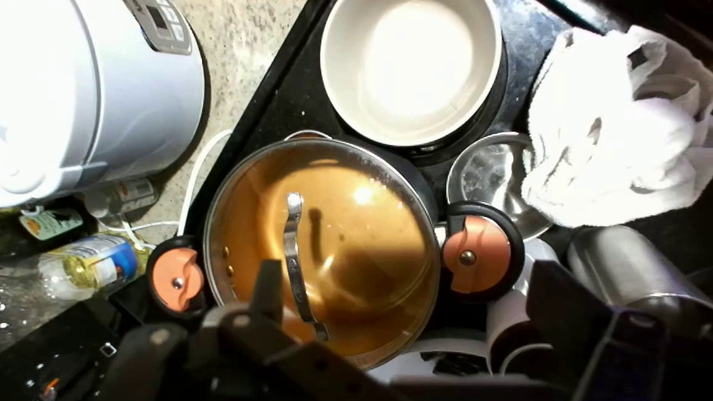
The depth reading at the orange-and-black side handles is 36.5 cm.
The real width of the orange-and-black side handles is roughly 6.3 cm.
